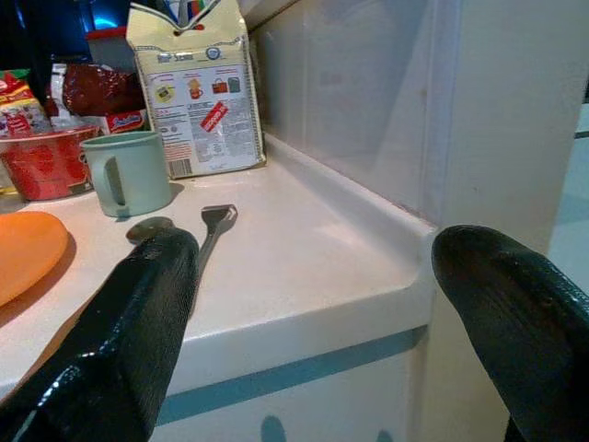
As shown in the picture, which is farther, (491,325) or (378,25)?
(378,25)

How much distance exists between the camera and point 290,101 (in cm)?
48.2

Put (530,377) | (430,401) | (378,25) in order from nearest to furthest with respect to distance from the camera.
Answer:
(530,377) < (378,25) < (430,401)

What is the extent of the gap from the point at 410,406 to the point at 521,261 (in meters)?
0.28

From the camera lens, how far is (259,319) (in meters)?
0.22

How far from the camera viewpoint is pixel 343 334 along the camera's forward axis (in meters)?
0.24

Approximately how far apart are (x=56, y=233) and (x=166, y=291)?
12.49 inches

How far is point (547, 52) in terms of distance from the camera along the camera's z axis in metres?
0.21

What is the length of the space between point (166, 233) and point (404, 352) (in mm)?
238

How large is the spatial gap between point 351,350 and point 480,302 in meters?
0.20

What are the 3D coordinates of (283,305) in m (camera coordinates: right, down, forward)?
(-0.007, 0.056, 0.232)

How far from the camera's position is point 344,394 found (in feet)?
0.91

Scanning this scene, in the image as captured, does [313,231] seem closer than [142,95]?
Yes

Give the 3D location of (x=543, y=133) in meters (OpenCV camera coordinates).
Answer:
(0.156, -0.051, 0.230)

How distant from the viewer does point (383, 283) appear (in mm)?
245

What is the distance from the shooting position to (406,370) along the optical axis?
0.29 m

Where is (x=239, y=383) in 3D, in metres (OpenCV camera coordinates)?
(-0.036, 0.111, 0.242)

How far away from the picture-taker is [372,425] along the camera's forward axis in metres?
0.30

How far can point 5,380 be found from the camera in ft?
0.61

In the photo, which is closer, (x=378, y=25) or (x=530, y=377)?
(x=530, y=377)

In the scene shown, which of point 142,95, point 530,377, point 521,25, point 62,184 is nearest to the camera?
point 530,377

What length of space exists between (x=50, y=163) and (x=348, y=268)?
1.402 ft

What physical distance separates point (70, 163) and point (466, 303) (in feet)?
1.76
